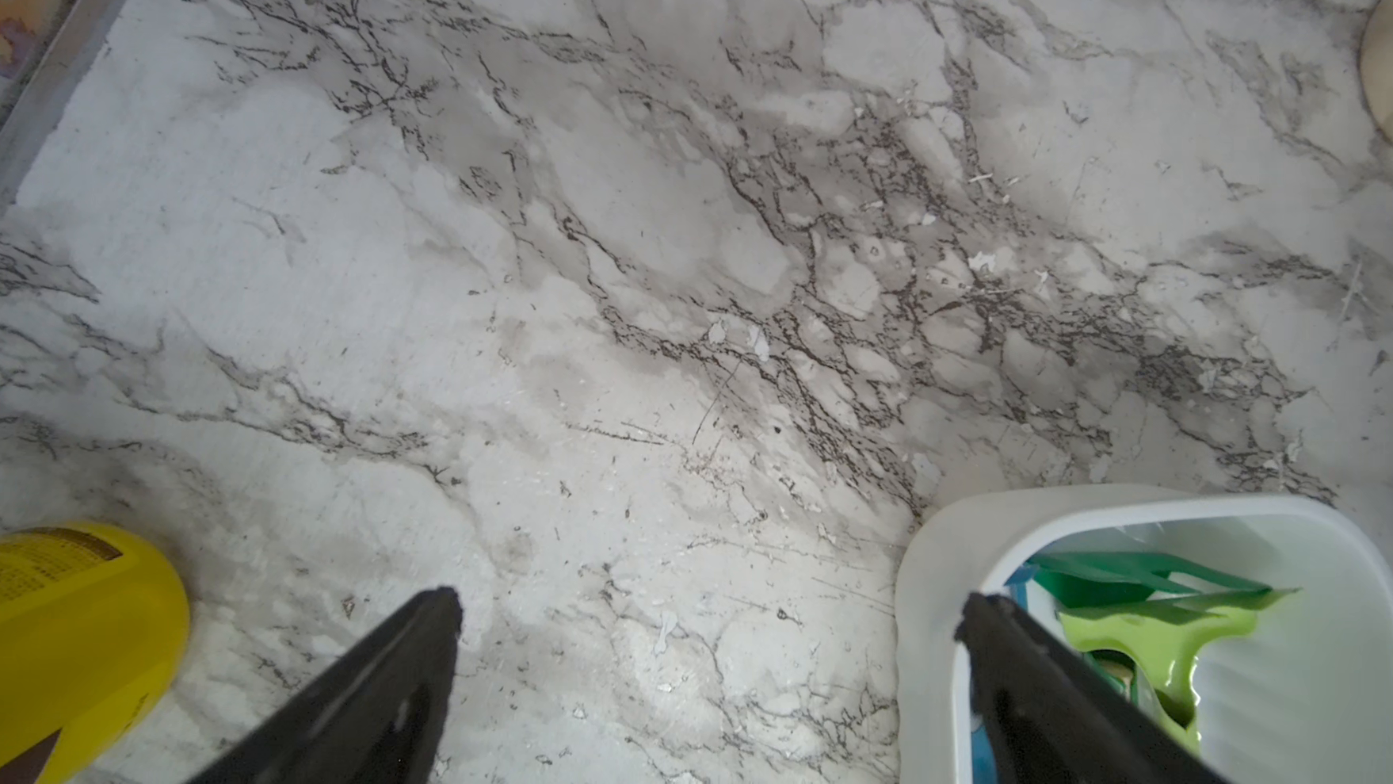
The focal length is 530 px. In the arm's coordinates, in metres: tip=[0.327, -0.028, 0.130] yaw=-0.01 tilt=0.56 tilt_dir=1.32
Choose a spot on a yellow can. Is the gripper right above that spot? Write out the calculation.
Yellow can: at (75, 613)
Spot straight below the gripper: (664, 473)
Error right in the image ≈ -0.172 m
Error up in the image ≈ -0.024 m
Image right, in the arm's axes = (cos(yaw), sin(yaw)) = (cos(-0.01), sin(-0.01)) = (1.000, -0.010)
Image up, in the arm's axes = (-sin(yaw), cos(yaw)) = (0.010, 1.000)
Move = error right · image right + error up · image up = -0.172 · (1.000, -0.010) + (-0.024) · (0.010, 1.000) = (-0.172, -0.022) m
Target = tip + move = (0.327, -0.028) + (-0.172, -0.022) = (0.155, -0.050) m
Distance to move = √((-0.172)² + (-0.022)²) = 0.173 m
Lined up (within 0.02 m)? 0.173 ≥ 0.02, so no
